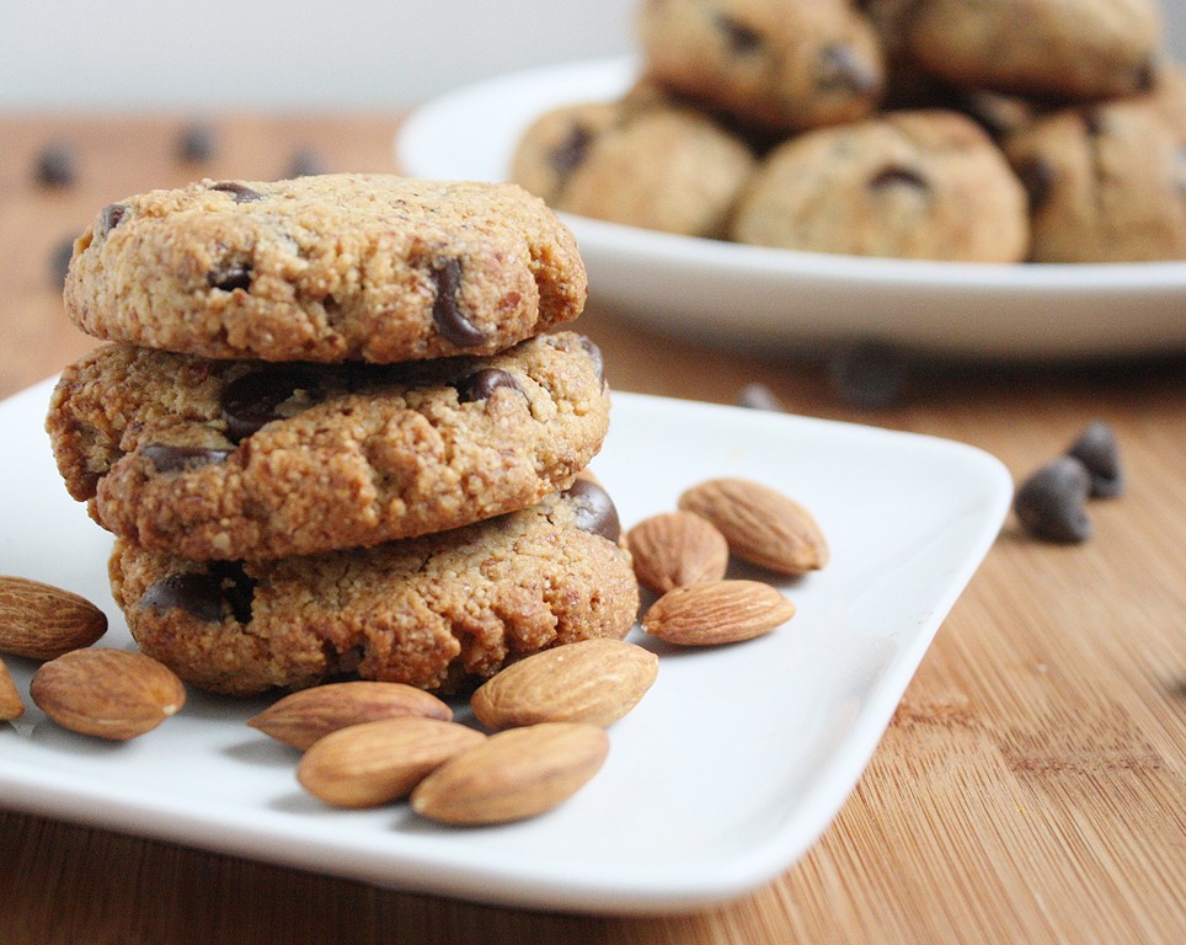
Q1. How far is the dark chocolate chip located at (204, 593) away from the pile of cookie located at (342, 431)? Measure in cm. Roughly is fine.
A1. 3 cm

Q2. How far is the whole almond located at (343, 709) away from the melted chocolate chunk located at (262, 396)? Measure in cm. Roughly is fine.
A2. 4 cm

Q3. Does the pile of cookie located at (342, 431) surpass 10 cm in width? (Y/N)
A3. N

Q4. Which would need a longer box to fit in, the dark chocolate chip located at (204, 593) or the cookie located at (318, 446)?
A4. The cookie

